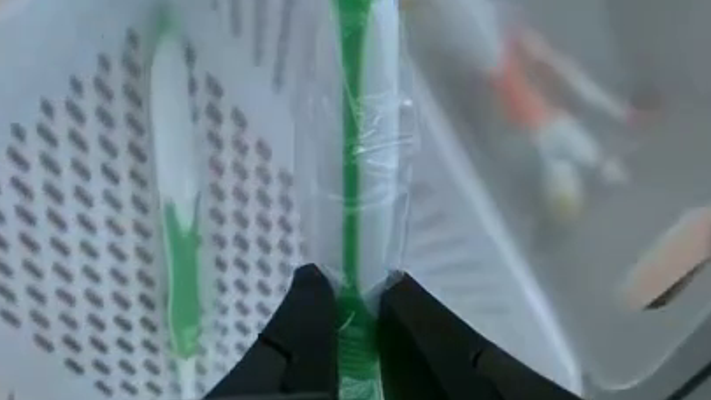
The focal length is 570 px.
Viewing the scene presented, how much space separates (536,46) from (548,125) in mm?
35

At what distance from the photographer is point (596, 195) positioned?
0.881 ft

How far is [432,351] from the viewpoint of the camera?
0.073 metres

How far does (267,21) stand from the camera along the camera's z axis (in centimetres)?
18.9

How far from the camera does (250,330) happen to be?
0.223 m

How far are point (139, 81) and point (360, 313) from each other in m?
0.124

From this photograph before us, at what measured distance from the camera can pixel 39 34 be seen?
0.527ft

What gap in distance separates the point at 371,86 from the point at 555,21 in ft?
0.596

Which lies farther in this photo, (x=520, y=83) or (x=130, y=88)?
(x=520, y=83)

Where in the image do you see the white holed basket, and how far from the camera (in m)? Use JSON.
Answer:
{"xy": [2, 204], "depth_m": 0.168}

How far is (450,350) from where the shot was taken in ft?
0.243

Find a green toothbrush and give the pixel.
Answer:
(351, 134)

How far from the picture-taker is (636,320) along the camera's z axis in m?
0.230

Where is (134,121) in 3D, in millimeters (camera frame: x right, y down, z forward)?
(-73, -26, 181)

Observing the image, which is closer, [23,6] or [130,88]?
[23,6]

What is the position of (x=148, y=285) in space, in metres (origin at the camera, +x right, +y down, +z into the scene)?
(-0.075, 0.031, 0.199)

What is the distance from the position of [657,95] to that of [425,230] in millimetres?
121

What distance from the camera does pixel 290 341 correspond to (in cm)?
7.5

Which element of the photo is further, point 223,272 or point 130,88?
point 223,272
